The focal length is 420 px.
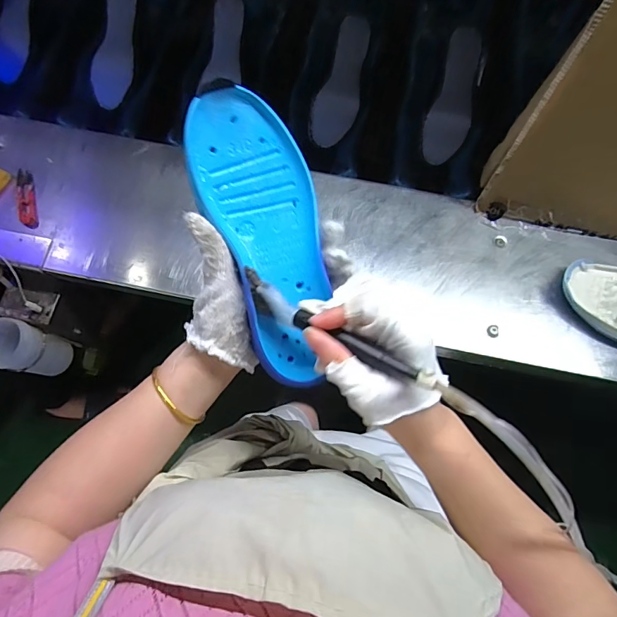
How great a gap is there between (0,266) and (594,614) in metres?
0.763

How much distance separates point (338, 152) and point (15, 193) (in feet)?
1.673

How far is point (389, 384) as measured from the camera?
0.928 ft

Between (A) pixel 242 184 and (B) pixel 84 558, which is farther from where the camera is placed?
(A) pixel 242 184

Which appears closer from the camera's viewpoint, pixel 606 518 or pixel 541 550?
pixel 541 550

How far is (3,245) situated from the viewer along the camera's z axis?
1.972 feet

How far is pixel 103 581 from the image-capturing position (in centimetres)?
21.7

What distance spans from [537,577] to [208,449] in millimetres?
281

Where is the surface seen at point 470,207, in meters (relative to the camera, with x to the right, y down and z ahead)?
(0.248, -0.155, 0.640)

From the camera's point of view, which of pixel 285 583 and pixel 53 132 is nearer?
pixel 285 583

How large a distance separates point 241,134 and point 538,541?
367mm

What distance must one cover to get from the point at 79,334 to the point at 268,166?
1.826ft

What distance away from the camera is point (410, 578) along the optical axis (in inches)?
8.94

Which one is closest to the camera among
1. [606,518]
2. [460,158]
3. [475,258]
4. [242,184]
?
[242,184]

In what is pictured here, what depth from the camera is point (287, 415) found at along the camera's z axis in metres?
0.750

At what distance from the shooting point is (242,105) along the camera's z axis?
0.316 meters

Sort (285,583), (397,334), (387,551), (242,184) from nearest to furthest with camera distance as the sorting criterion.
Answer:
1. (285,583)
2. (387,551)
3. (397,334)
4. (242,184)

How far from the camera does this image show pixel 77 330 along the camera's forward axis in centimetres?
71.7

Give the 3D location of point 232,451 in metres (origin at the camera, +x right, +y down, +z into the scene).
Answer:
(-0.074, 0.141, 0.411)

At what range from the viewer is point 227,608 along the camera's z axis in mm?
215

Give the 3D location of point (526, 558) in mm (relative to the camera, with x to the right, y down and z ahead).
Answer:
(152, 174, 290)

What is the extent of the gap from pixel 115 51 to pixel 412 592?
89.1 centimetres

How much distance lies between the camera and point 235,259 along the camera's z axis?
1.082 ft
